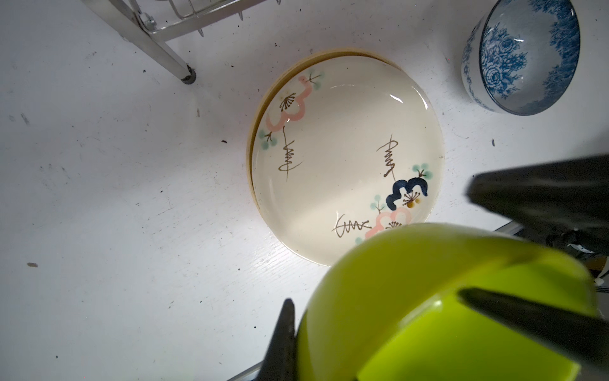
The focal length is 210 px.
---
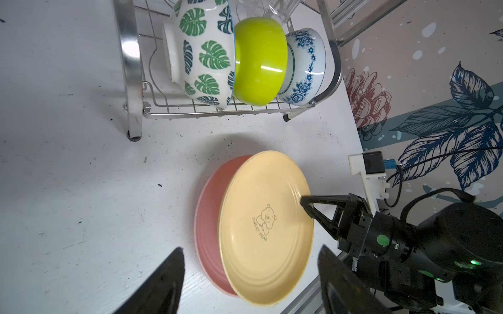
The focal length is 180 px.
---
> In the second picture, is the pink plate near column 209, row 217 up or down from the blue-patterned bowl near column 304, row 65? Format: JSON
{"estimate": "down"}
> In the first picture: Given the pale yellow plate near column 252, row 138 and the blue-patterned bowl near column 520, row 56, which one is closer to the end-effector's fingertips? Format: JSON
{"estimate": "pale yellow plate"}
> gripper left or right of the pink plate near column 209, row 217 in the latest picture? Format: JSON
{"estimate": "right"}
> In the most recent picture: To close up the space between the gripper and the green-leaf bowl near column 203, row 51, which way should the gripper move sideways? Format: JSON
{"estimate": "left"}
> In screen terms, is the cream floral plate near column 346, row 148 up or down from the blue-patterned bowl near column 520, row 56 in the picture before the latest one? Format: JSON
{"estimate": "down"}
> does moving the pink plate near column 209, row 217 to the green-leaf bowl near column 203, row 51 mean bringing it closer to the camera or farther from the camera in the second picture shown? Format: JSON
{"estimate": "closer"}
